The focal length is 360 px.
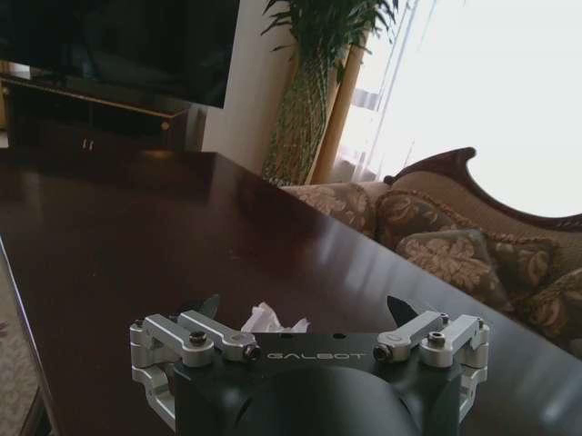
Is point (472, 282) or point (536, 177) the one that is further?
point (536, 177)

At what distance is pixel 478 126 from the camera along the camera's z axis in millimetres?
2057

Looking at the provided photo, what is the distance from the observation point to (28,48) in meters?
2.122

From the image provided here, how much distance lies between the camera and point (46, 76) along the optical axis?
2.275 meters

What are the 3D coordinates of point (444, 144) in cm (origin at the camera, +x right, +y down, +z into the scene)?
(97.5, -46.9, 220.2)

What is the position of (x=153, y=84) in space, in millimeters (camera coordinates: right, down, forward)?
(-850, -860, 2245)

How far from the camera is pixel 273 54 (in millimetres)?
2701

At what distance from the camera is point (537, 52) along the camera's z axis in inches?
71.86

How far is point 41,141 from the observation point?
7.443ft

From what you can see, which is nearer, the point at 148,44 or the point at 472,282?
the point at 472,282

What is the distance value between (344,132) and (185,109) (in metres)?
1.176

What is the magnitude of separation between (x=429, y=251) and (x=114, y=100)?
80.41 inches

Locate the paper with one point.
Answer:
(274, 318)

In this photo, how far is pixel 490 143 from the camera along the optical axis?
6.645 ft

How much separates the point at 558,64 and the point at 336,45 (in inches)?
43.87

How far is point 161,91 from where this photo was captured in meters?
2.266

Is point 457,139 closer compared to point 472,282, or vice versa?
point 472,282

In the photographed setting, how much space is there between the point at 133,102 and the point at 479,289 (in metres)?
2.189
